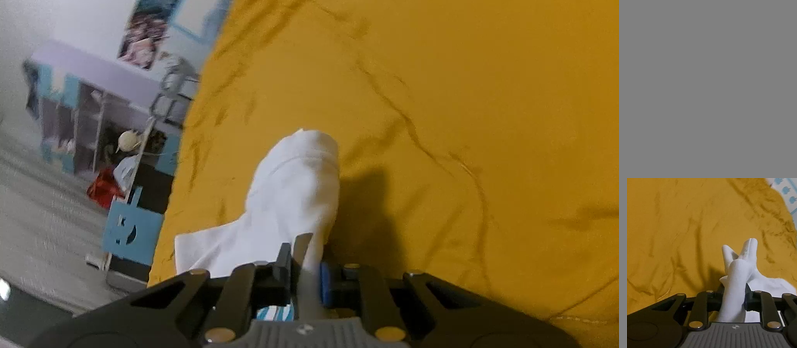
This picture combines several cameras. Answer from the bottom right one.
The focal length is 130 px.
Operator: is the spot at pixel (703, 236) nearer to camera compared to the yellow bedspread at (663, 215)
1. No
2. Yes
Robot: 1.
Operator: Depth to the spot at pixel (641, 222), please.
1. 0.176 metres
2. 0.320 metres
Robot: 1.
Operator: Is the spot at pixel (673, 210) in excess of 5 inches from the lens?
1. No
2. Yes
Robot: 2.
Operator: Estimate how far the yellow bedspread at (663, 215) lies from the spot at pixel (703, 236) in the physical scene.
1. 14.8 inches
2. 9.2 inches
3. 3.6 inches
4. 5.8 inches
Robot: 3.
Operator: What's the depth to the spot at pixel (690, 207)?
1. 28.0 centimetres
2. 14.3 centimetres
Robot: 1.
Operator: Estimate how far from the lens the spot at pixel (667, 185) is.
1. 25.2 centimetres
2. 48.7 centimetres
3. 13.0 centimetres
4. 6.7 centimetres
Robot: 1.
